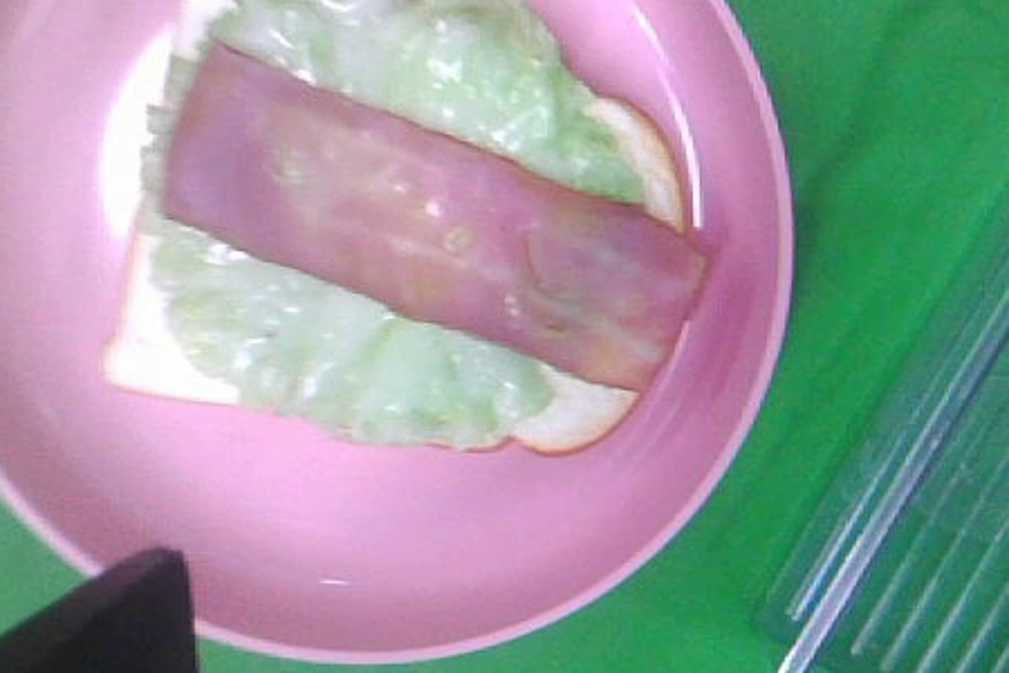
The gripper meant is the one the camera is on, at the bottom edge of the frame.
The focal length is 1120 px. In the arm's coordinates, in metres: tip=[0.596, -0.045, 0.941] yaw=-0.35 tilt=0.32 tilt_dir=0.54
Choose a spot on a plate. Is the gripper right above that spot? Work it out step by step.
Plate: at (335, 550)
Going straight down, the gripper lands at: (475, 400)
Gap right in the picture: about -0.035 m
Gap up in the picture: about -0.042 m
Picture right, in the arm's axes = (cos(yaw), sin(yaw)) = (cos(-0.35), sin(-0.35)) = (0.939, -0.343)
Picture up, in the arm's axes = (-sin(yaw), cos(yaw)) = (0.343, 0.939)
Move = gap right * picture right + gap up * picture up = -0.035 * (0.939, -0.343) + (-0.042) * (0.343, 0.939) = (-0.047, -0.027) m
New position = tip + move = (0.596, -0.045) + (-0.047, -0.027) = (0.549, -0.072) m
Length of the move = sqrt((-0.047)^2 + (-0.027)^2) = 0.054 m
Lined up (within 0.02 m)? 0.054 >= 0.02, so no
